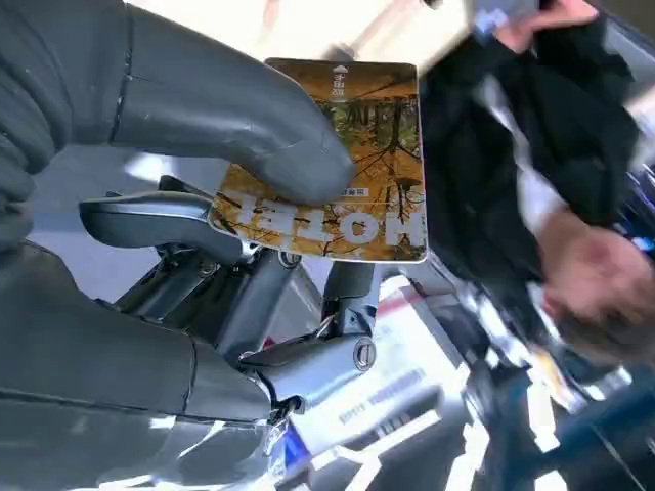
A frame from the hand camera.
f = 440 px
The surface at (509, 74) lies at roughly 81.2 centimeters from the camera.
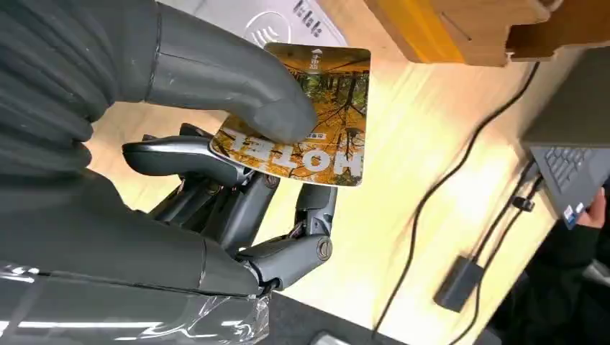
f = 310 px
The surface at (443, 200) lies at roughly 35.9 centimeters from the camera.
